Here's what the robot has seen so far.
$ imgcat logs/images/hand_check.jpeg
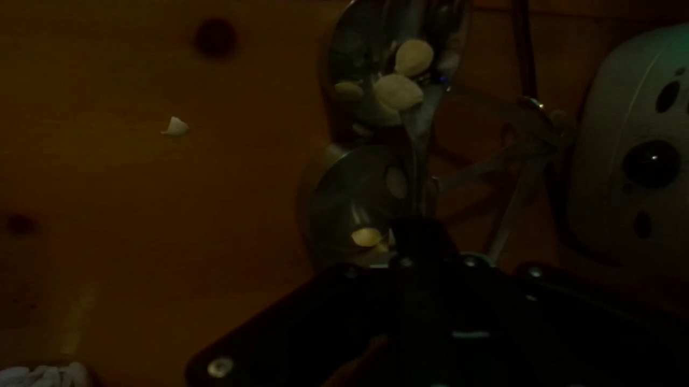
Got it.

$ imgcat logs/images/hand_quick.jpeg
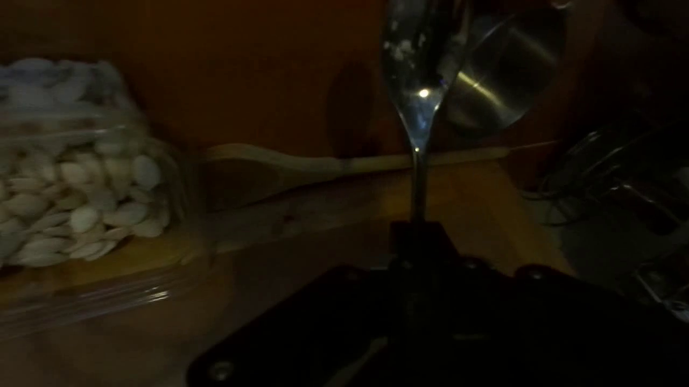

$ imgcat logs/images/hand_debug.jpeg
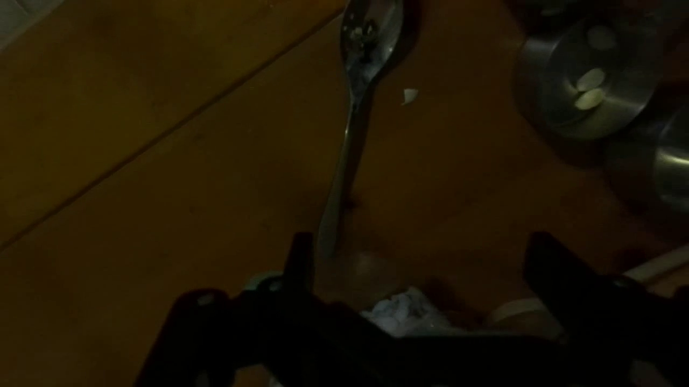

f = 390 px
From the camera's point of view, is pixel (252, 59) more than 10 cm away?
Yes
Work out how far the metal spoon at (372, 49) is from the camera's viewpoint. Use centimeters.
23.0
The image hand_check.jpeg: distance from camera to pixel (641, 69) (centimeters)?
22.4
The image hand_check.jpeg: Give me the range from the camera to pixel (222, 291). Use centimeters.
22.3
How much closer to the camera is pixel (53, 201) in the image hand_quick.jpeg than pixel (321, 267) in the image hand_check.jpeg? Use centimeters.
4.9
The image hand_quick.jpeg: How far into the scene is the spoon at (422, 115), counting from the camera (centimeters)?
14.6
